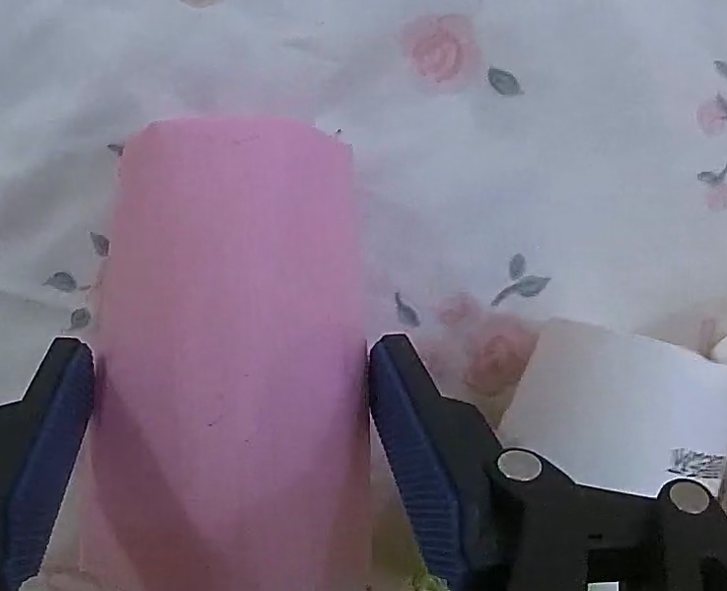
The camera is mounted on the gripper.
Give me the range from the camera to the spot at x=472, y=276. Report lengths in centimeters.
15.2cm
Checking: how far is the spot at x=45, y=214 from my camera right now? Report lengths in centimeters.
14.9cm
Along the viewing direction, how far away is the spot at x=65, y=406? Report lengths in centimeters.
9.5cm
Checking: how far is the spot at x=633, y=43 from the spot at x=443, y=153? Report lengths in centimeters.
6.5cm
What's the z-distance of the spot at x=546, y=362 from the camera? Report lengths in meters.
0.125m
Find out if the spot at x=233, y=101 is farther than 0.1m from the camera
yes
